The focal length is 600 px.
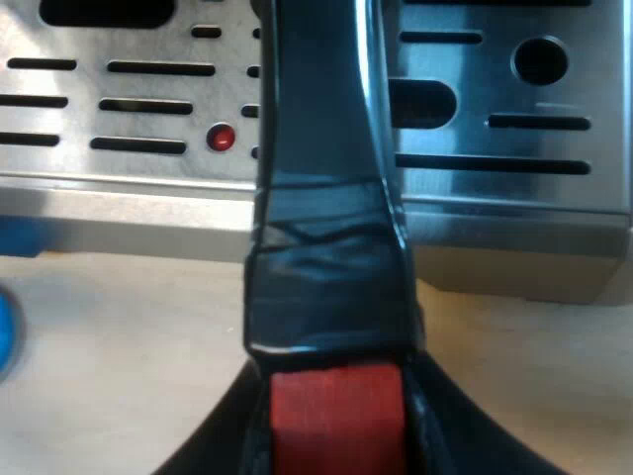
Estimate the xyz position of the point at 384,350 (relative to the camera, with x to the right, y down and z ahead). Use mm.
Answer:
(9, 15, 90)

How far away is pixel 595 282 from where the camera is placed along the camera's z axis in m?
0.219

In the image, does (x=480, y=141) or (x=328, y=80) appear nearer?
(x=328, y=80)

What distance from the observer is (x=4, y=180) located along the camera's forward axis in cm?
22.6

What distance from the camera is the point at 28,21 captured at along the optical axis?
241mm

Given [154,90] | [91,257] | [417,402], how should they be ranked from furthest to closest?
[91,257] → [154,90] → [417,402]

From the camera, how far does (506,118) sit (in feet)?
0.687

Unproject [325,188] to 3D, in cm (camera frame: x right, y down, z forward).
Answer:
(0.0, -1.0, 9.6)

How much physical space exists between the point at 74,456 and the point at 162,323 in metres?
0.064

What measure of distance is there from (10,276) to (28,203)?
0.067 meters

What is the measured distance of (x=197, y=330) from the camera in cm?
26.1

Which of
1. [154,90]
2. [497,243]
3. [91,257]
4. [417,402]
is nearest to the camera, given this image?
[417,402]

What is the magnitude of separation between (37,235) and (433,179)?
155mm

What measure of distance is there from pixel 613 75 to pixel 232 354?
0.180 meters

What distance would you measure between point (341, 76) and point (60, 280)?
0.704ft

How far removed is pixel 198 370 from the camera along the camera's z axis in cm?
25.7

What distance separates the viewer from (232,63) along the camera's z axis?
22.7 centimetres

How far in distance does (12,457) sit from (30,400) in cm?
2.4

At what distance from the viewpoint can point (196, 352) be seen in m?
0.259

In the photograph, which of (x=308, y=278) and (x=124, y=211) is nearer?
(x=308, y=278)

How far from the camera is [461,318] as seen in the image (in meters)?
0.251

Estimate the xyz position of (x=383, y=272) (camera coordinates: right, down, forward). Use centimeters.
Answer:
(0.9, 0.4, 9.3)

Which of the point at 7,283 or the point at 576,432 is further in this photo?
the point at 7,283
